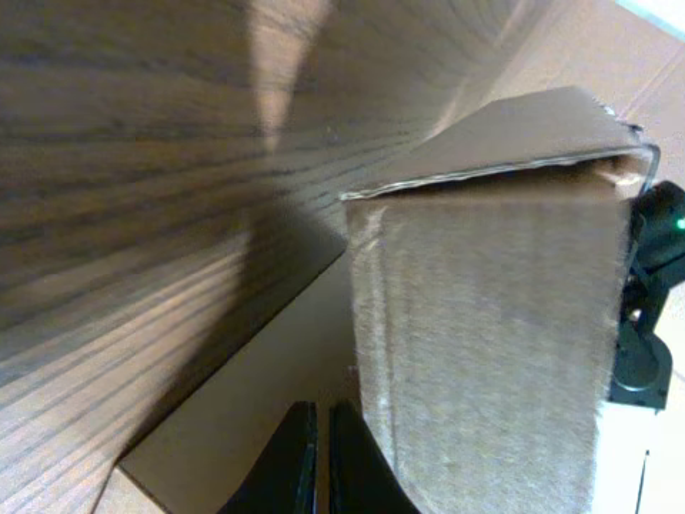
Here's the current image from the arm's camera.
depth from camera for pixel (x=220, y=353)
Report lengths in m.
0.166 m
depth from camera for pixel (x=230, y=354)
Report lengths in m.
0.183 m
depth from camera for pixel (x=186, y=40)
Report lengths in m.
0.046 m
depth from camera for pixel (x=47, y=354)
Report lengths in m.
0.062 m
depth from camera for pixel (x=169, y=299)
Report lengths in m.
0.088 m
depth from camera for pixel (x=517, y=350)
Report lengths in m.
0.091 m
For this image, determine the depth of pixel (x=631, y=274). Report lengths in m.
0.376 m
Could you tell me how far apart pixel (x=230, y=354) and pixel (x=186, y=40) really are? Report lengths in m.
0.153 m
